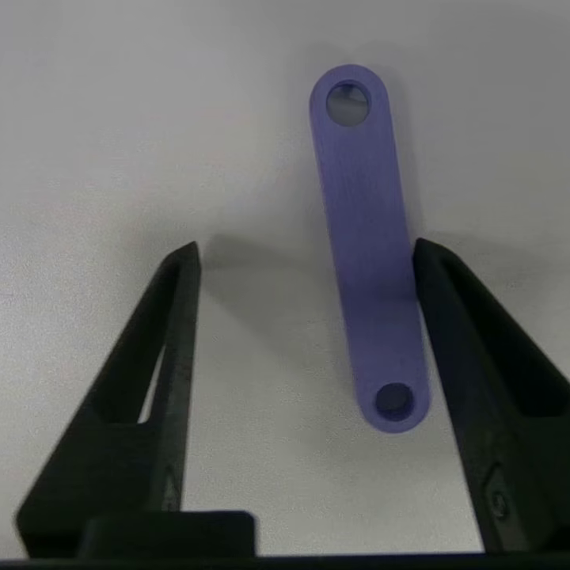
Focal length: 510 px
[request] Am I right that the purple strip @ x=355, y=149 is wider than 0.04 m? Return a boolean.
[reply] False
[request] What distance is the purple strip @ x=355, y=149 from the camera at? I need it in m.
[reply] The distance from the camera to the purple strip @ x=355, y=149 is 0.114 m.
[request] Give me the longest visible dimension of the purple strip @ x=355, y=149. I need it in m.
[reply] The estimated length of the purple strip @ x=355, y=149 is 0.085 m.
